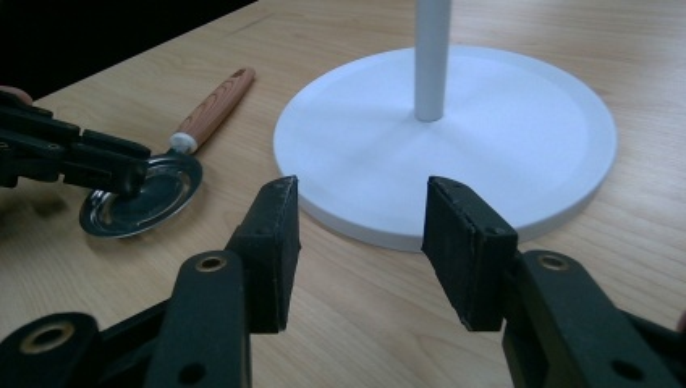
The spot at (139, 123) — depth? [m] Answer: 0.303 m.
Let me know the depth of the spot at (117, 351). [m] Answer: 0.061 m.
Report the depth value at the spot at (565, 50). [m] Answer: 0.291 m.
